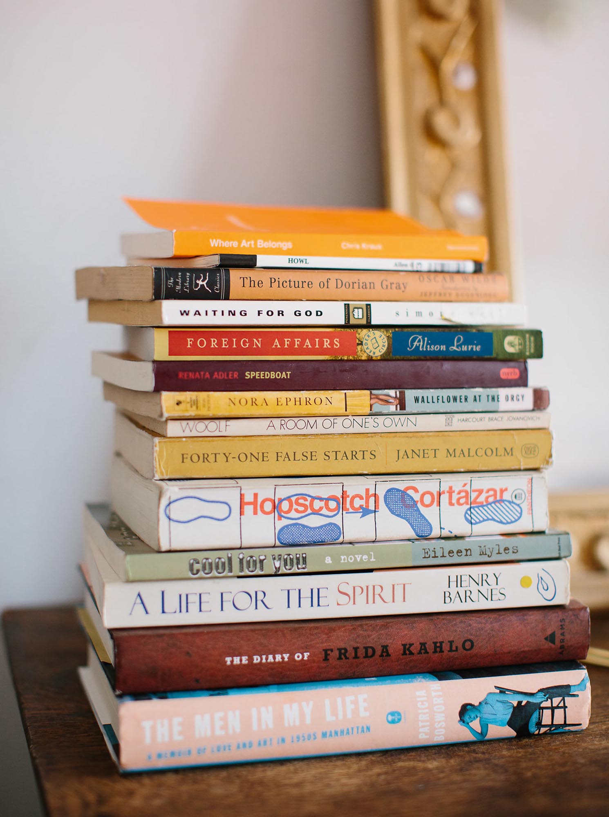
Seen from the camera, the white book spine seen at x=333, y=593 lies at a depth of 57.1 centimeters.
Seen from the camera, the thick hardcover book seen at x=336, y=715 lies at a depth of 55.5 centimeters.
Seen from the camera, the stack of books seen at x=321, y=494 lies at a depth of 57.9 centimeters.
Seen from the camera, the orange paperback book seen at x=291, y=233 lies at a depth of 60.1 centimeters.
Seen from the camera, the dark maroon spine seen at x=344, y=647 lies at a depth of 56.6 centimeters.
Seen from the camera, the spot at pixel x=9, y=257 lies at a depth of 78.0 centimeters.
